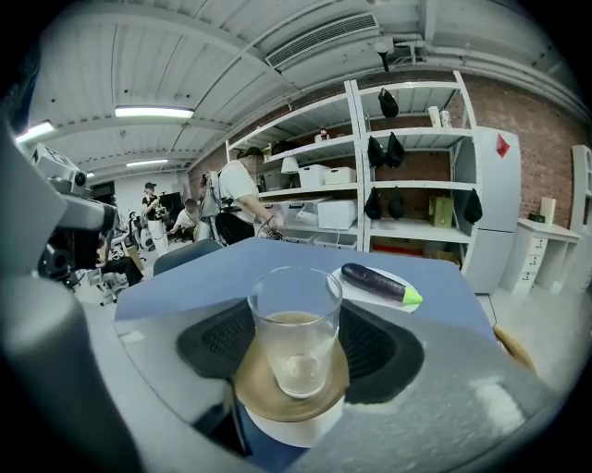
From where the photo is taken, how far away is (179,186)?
171.97 inches

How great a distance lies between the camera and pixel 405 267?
0.950ft

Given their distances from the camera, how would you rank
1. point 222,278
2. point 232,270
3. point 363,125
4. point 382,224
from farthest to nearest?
point 382,224, point 363,125, point 232,270, point 222,278

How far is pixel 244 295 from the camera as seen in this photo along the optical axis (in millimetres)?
275

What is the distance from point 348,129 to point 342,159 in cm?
39.6

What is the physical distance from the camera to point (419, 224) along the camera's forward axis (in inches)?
44.41

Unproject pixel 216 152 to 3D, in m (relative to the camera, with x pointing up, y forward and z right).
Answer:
(2.158, 3.249, -2.137)

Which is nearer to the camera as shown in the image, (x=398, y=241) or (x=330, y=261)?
(x=330, y=261)

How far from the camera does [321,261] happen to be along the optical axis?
15.09 inches

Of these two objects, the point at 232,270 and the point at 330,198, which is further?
the point at 330,198

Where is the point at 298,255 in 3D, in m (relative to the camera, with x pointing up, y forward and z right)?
(-0.077, 0.442, 0.011)

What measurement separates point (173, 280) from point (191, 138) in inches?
169.19

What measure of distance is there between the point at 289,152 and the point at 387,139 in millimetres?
939

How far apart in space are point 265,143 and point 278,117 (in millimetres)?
566

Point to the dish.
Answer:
[277,407]

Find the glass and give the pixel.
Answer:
(294,329)

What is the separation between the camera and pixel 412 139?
873 millimetres

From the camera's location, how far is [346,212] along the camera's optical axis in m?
1.17

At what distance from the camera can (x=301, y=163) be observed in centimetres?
190.8
